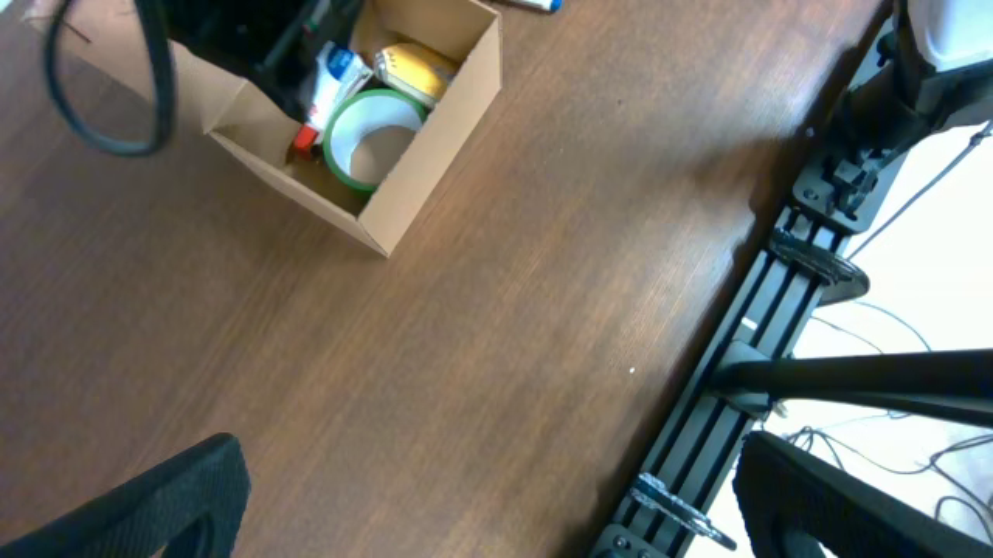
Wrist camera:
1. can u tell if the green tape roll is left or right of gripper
left
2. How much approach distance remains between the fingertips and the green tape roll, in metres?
0.377 m
